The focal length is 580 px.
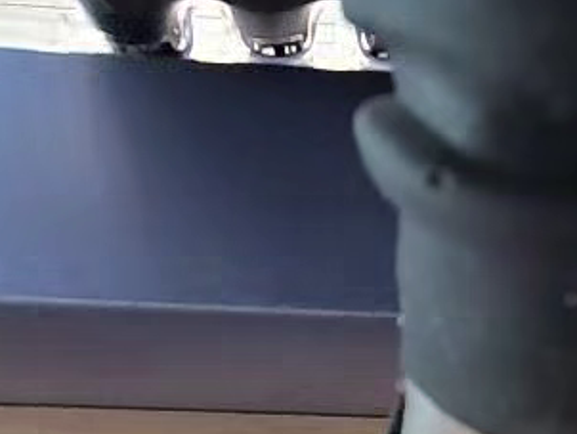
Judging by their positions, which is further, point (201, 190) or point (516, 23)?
point (201, 190)

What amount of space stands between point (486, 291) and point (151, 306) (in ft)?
0.141

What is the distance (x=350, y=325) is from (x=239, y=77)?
0.167ft

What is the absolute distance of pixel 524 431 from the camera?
0.051 meters

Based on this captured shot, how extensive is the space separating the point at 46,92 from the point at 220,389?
8.4 cm

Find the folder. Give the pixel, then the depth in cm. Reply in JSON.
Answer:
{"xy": [18, 192], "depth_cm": 9.1}

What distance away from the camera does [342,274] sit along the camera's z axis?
7.3 cm

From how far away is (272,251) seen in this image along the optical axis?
0.076m

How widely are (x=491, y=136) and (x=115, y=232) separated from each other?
54 millimetres

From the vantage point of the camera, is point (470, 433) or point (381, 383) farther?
point (381, 383)

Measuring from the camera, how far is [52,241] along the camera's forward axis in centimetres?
8.2

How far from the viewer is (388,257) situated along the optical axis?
7.2 cm

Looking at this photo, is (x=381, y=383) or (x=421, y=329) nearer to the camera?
(x=421, y=329)

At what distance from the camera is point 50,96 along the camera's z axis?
0.101m

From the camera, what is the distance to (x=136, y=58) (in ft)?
0.363

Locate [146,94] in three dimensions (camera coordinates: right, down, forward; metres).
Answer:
(-0.023, -0.020, 0.103)

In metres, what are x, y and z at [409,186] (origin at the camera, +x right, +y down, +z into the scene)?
(0.011, -0.003, 0.051)

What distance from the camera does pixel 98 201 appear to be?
8.7cm
